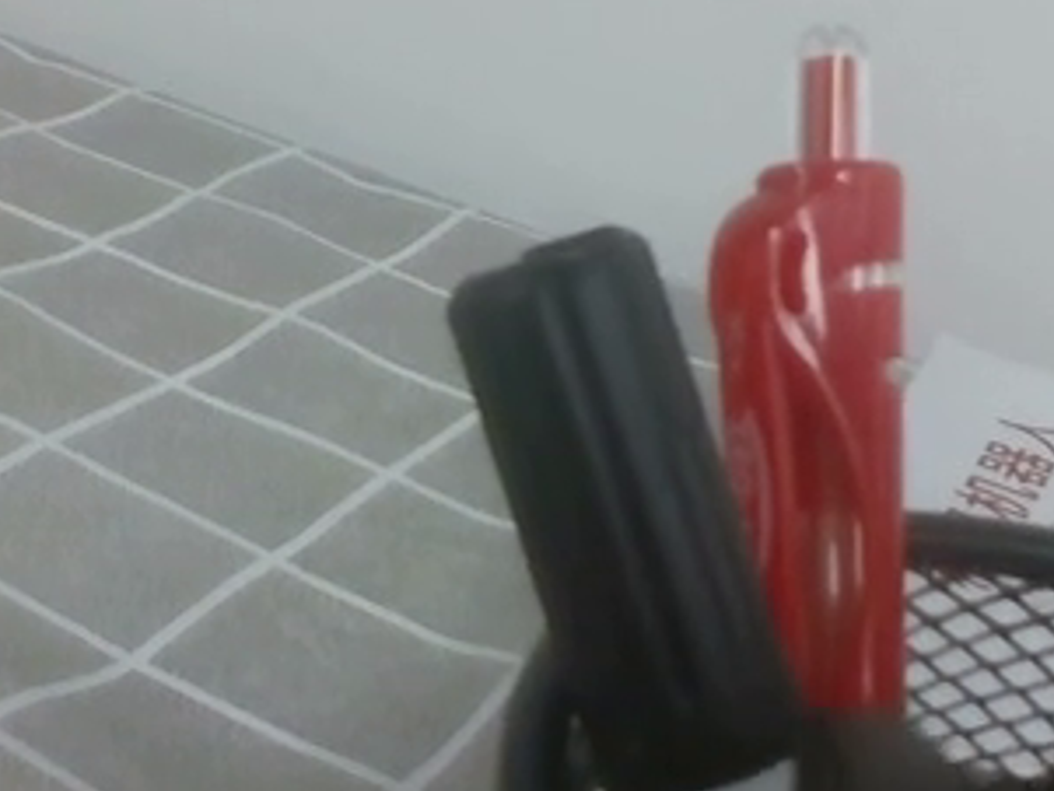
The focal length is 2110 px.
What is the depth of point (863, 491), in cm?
16.3
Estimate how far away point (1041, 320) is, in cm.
44.6
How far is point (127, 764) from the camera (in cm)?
29.8
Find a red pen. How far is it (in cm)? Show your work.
Location: (807, 260)
Opposite edges: (723, 374), (894, 374)
Span in the image = 894 − 723 = 171 px
Real span ≈ 1.3 cm
Distance from the camera = focal length × real span / span in the image = 2110 × 1.3 / 171 = 16.0 cm
